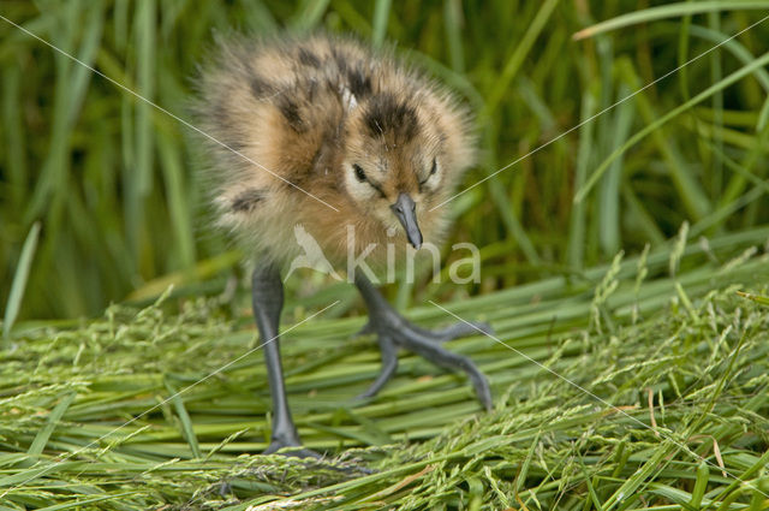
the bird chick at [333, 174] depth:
312 mm
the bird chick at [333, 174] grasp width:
59 mm
